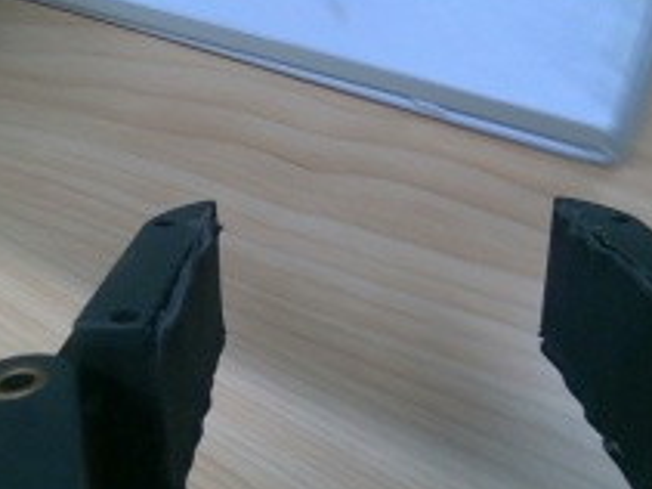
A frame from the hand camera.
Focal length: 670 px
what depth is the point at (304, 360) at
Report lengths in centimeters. I'd estimate 17.3 centimeters.
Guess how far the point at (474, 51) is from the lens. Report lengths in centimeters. 21.9 centimeters.
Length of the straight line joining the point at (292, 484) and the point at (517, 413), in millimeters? approx 55 millimeters
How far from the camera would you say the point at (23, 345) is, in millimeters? The point at (23, 345) sits about 182 millimeters away.
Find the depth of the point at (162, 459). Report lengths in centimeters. I'd estimate 7.3 centimeters.
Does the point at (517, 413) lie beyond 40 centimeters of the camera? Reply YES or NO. NO
